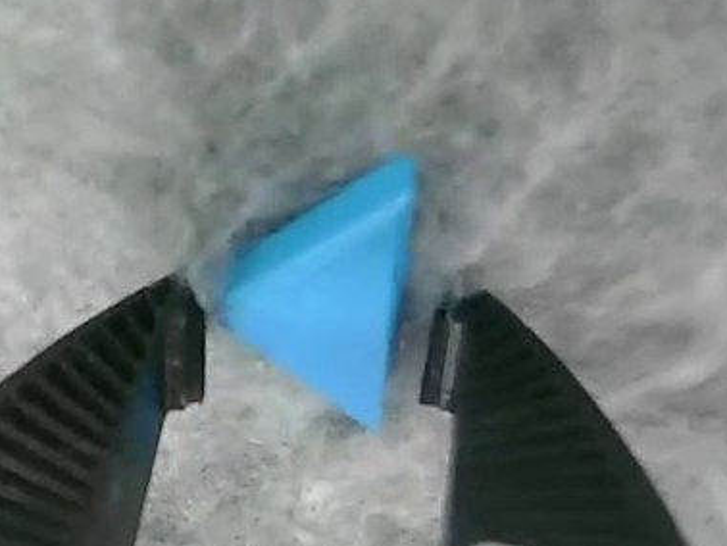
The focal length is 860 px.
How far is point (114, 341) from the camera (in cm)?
10.7
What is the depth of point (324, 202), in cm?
10.5
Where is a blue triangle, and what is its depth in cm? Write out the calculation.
Position in the image: (325, 279)
Endpoints: (231, 263), (405, 294)
Span in pixels = √((405 - 231)² + (294 - 263)²) = 177 px
True span ≈ 2.2 cm
Depth = focal length · true span / span in pixels = 860 · 2.2 / 177 = 10.7 cm
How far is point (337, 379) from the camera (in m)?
0.12
